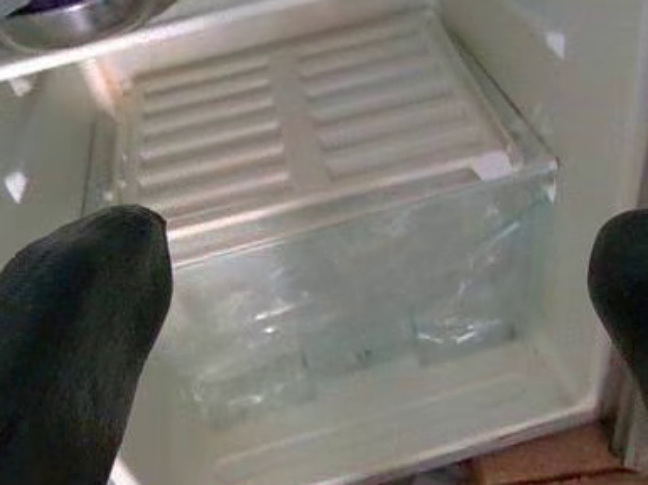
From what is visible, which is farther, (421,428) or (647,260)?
(421,428)

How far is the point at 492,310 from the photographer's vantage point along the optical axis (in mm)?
630

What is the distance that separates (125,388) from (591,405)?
1.927ft

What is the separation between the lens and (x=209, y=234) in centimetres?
49.2

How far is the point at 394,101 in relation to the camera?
21.82 inches

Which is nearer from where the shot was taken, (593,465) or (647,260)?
(647,260)

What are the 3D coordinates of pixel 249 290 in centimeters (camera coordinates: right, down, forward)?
(-5.9, 3.8, 56.1)

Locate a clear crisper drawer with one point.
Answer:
(339,288)

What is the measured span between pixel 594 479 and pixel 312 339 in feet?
0.91

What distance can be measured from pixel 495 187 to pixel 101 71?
38.5cm

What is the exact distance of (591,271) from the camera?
0.332 ft

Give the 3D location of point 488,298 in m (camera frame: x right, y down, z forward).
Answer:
(0.147, 0.050, 0.616)

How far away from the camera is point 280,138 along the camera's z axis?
545mm

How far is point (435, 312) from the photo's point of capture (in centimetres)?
61.7

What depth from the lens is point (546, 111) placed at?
19.48 inches

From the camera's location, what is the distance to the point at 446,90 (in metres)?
0.55

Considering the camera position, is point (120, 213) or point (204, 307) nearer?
point (120, 213)

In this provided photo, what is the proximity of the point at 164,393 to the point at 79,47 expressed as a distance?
0.35m
